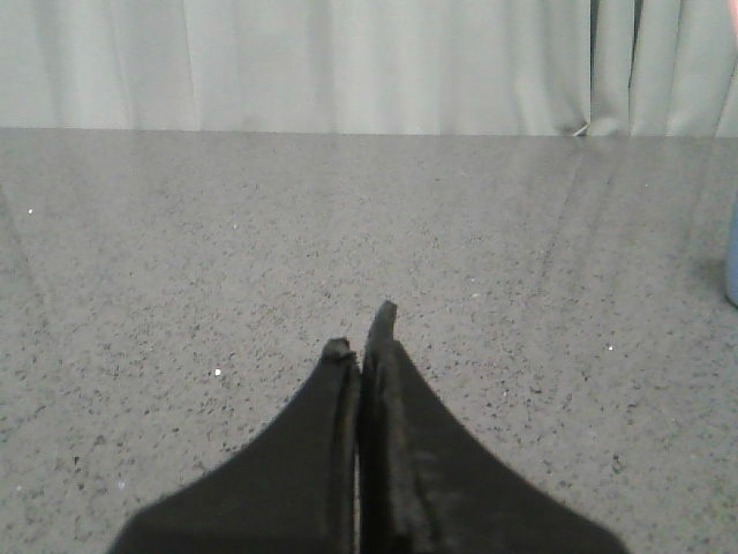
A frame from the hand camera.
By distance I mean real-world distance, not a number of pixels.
Pixel (409, 64) from pixel (670, 336), distance? A rough figure will do. 501mm
From where this photo was taken, how far away is pixel (670, 336)? A rough figure will do. 347mm
Check whether the distance from the camera to pixel (409, 64) is below 320mm. Return a boolean. False
Tell me how far into the scene pixel (65, 518) sits, measured from the camera. A rough figure will do. 227mm
What's the spatial distance between pixel (408, 449) and pixel (65, 518)? A rough figure will do. 213mm
which one closer to camera, pixel (484, 499) or pixel (484, 304)? Pixel (484, 499)
